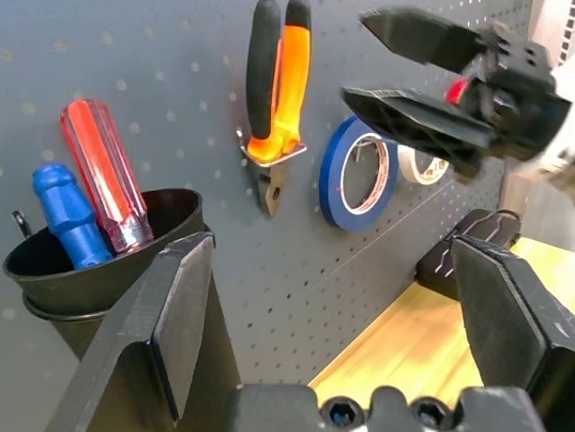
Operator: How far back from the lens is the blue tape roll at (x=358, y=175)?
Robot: Maybe 42.6 cm.
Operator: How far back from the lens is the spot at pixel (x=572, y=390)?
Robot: Maybe 7.2 cm.
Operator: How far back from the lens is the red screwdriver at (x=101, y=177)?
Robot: Maybe 20.7 cm.
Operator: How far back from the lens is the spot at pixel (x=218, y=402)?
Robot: Maybe 20.5 cm.
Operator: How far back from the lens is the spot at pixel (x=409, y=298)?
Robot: Maybe 57.0 cm.
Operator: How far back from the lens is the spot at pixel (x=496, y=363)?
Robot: Maybe 9.2 cm.
